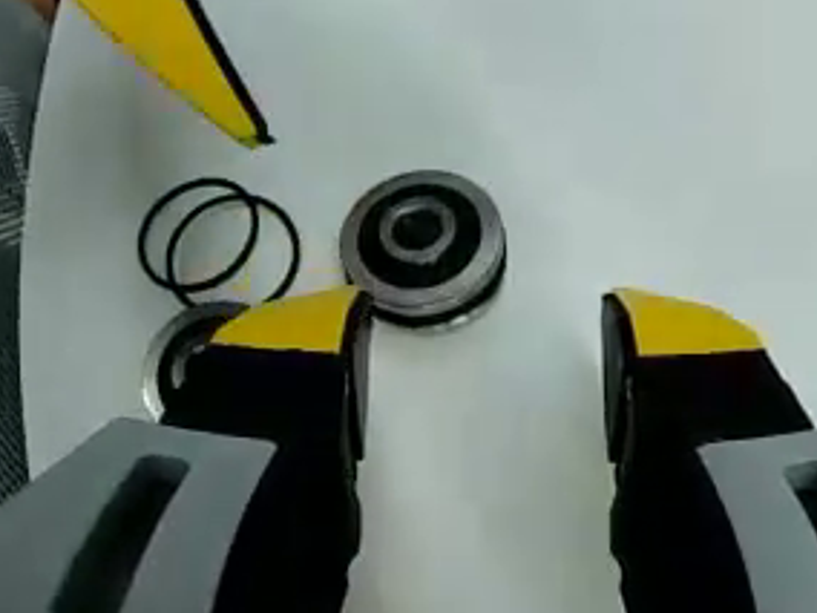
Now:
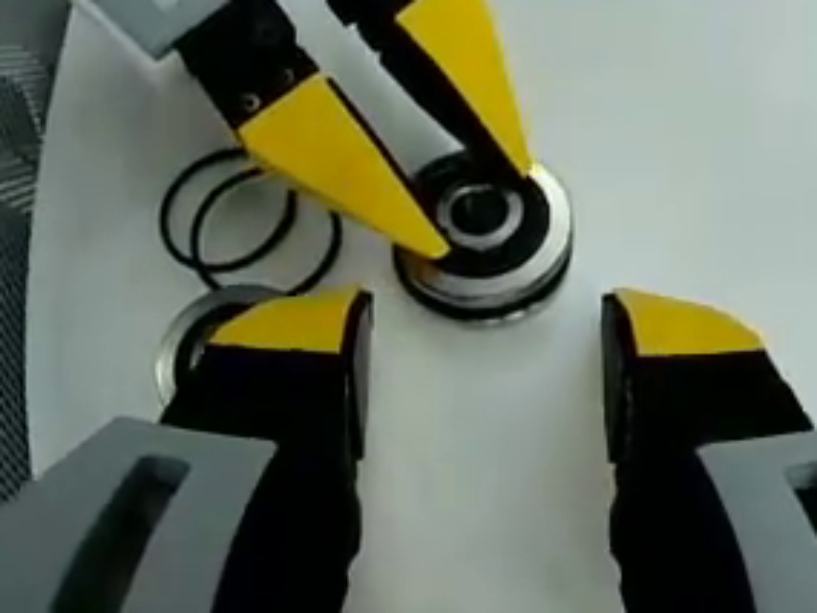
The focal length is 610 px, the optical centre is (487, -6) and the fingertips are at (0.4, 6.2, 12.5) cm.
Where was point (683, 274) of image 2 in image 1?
[669, 275]
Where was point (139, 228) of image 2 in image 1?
[120, 253]
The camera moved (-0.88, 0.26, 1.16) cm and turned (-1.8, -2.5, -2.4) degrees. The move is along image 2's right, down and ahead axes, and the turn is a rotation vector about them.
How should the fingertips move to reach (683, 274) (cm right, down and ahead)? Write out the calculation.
Match in image 1: (669, 275)
Lens distortion: too large to triangulate
Estimated depth ≈ 13.2 cm
Right of the camera ≈ 4.8 cm
Down from the camera ≈ 6.8 cm
Offset = (right, down, depth) - fingertips = (4.8, 6.8, 13.2) - (0.4, 6.2, 12.5) = (4.4, 0.6, 0.7) cm
Between the fingers? maybe
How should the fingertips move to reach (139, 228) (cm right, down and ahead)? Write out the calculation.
Match in image 1: (120, 253)
Lens distortion: too large to triangulate
Estimated depth ≈ 15.0 cm
Right of the camera ≈ -10.3 cm
Down from the camera ≈ 6.9 cm
Offset = (right, down, depth) - fingertips = (-10.3, 6.9, 15.0) - (0.4, 6.2, 12.5) = (-10.7, 0.7, 2.5) cm
Between the fingers? no
